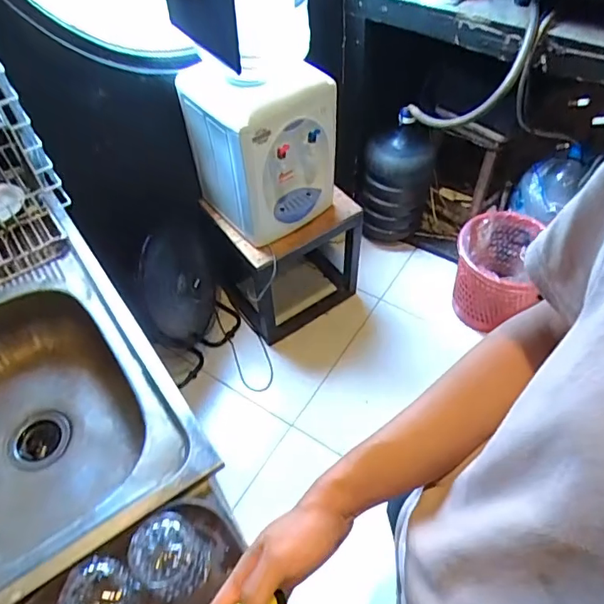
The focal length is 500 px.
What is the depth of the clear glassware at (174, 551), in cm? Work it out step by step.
Opposite edges: (140, 525), (199, 588)
Physical span ~ 11.1 cm
Span in pixels = sqrt((199 - 140)**2 + (588 - 525)**2) = 86 px
Depth = focal length * physical span / span in pixels = 500 * 11.1 / 86 = 64.5 cm
